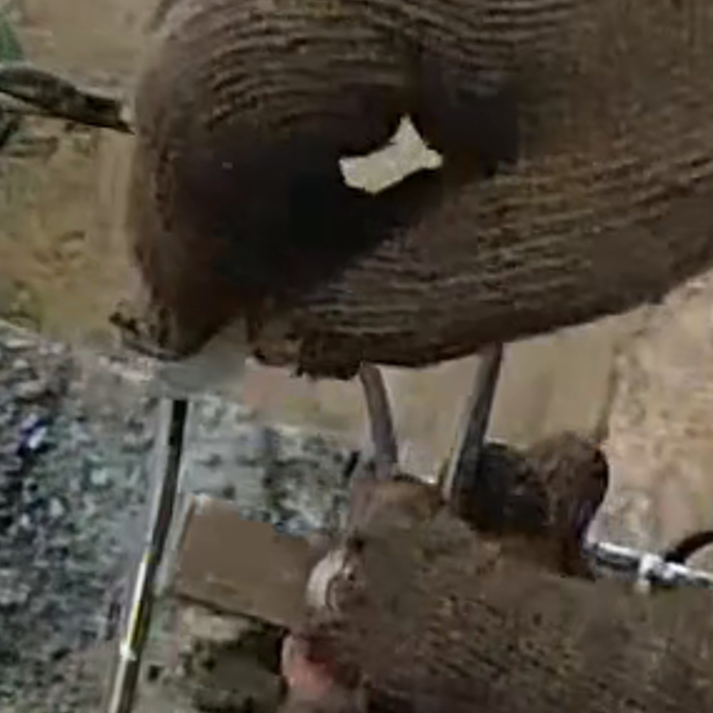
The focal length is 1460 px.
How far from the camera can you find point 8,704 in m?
0.325

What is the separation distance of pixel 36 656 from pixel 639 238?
18.6 cm

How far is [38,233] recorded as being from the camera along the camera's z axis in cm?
144.0

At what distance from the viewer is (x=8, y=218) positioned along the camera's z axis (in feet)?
4.700

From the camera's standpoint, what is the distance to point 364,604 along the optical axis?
234 millimetres

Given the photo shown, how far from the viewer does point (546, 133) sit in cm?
19.9

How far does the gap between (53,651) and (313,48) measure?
183mm

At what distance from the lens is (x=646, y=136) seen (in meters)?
0.197

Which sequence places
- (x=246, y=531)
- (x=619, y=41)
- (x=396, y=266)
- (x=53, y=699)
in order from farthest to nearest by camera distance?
1. (x=53, y=699)
2. (x=246, y=531)
3. (x=396, y=266)
4. (x=619, y=41)

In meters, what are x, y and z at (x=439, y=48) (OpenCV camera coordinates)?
(0.011, -0.040, 0.192)

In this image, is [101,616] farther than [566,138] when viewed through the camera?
Yes

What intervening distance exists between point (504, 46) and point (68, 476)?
19.0 cm

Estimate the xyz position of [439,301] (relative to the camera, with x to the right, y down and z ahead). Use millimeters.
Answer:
(12, -8, 215)

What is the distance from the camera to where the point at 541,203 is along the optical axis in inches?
8.03

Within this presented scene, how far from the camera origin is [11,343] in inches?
14.15

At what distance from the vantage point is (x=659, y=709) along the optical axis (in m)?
0.214

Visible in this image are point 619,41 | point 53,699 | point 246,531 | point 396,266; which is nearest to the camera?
point 619,41

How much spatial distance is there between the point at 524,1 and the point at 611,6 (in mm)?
11

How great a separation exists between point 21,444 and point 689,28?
0.210 m

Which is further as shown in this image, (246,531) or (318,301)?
(246,531)

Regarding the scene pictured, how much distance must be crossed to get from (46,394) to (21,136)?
1128 mm

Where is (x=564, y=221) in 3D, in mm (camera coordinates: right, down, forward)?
(29, -19, 204)

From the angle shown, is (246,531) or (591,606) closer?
(591,606)
